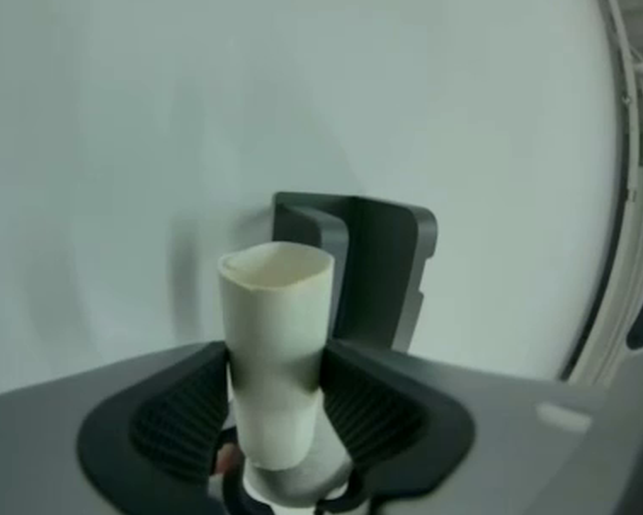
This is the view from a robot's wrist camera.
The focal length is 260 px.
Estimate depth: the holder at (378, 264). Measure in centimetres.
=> 21.2 cm
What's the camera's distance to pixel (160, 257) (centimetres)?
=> 18.5 cm
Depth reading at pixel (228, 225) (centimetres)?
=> 20.0 cm
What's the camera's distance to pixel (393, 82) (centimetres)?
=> 21.8 cm
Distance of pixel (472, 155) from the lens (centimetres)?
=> 27.7 cm
